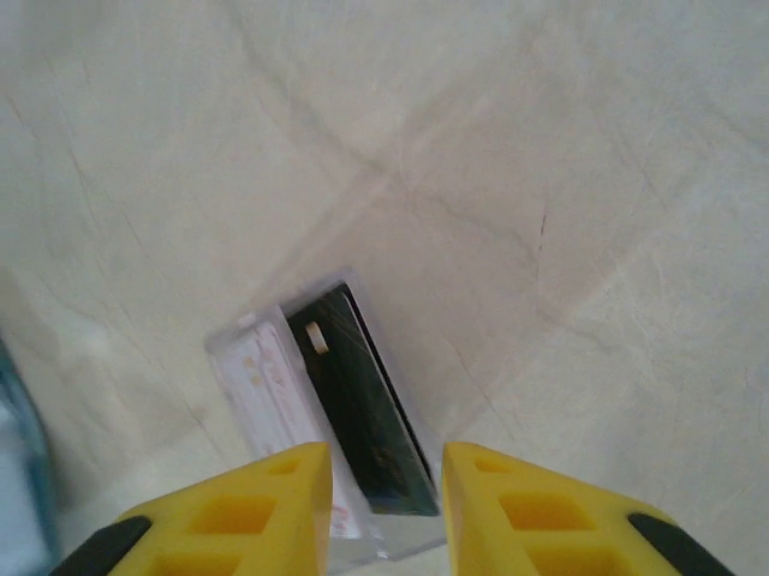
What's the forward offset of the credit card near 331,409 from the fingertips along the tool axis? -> approx. 7.3 centimeters
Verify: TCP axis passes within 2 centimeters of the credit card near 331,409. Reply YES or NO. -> NO
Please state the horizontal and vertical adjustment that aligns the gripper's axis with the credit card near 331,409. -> left by 2.0 centimeters; down by 4.8 centimeters
